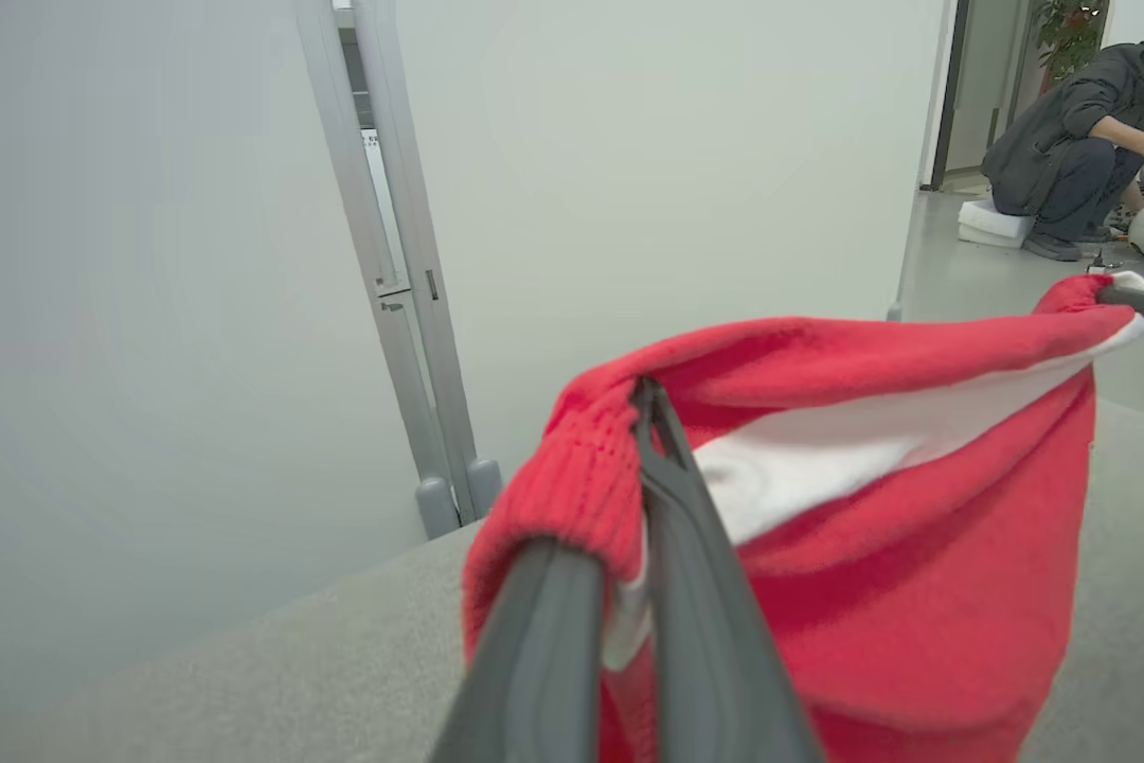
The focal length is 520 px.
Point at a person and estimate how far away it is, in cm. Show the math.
Pixel: (1075, 139)
Edge pixels: (1060, 82), (1136, 174)
Span in pixels = √((1136 - 1060)² + (174 - 82)²) = 119 px
True span ≈ 53.1 cm
Distance from the camera = focal length · true span / span in pixels = 520 · 53.1 / 119 = 232.0 cm
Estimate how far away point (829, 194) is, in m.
0.899
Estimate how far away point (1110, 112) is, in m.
2.156
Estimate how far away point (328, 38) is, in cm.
46.9
